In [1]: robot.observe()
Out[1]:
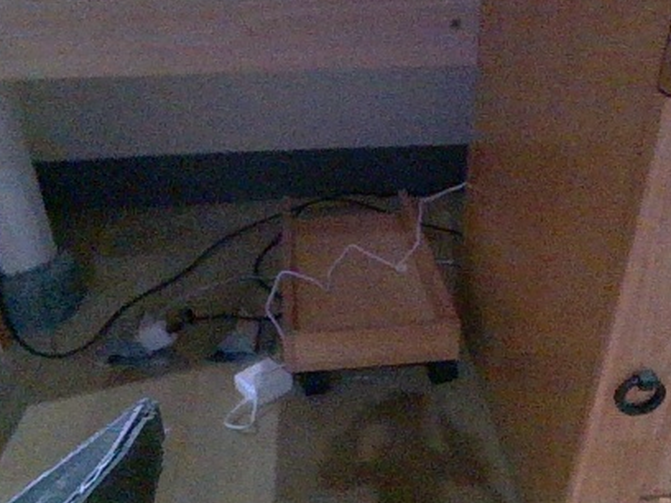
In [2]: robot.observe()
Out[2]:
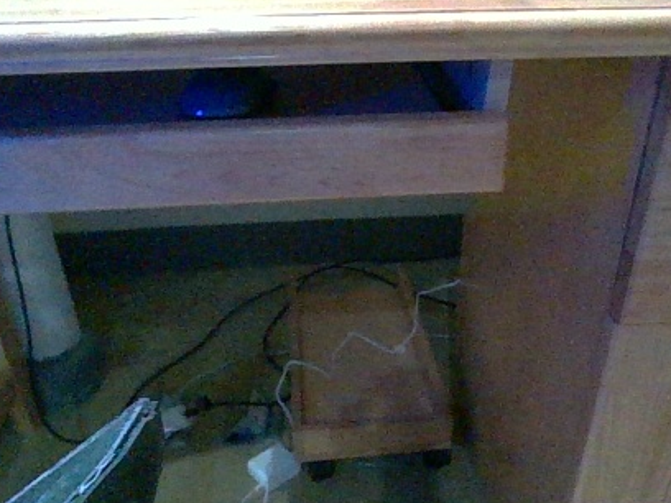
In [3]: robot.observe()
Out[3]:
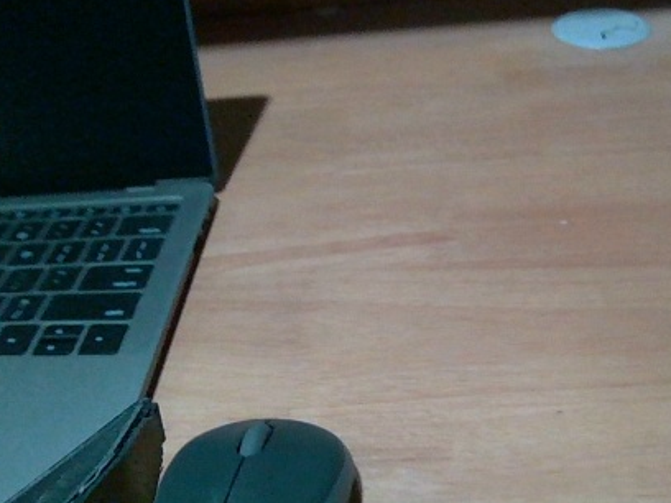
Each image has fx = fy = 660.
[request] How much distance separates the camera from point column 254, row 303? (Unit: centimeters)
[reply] about 29.5 cm
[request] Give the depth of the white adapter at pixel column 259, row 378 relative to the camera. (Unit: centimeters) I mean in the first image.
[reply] about 91.7 cm
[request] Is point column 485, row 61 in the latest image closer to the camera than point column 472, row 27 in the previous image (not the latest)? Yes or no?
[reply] no
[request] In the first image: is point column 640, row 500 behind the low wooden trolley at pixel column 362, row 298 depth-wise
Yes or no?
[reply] no
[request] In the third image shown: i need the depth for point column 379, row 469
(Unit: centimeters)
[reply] about 22.0 cm
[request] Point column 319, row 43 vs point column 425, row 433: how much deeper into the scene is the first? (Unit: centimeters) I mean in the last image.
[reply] about 29.4 cm
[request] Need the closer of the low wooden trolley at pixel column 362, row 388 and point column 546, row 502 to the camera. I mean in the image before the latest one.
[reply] point column 546, row 502
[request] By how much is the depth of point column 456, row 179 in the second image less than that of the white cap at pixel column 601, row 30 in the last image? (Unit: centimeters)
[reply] 9.9 cm
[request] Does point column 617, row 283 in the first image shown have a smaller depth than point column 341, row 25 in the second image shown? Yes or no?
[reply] no
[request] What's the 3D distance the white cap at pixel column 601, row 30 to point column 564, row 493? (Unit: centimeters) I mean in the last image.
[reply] about 39.1 cm
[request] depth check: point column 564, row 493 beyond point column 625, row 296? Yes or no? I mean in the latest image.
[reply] no
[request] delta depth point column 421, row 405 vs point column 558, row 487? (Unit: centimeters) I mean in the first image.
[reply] about 29.1 cm
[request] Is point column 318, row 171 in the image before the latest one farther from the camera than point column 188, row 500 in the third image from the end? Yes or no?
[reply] no
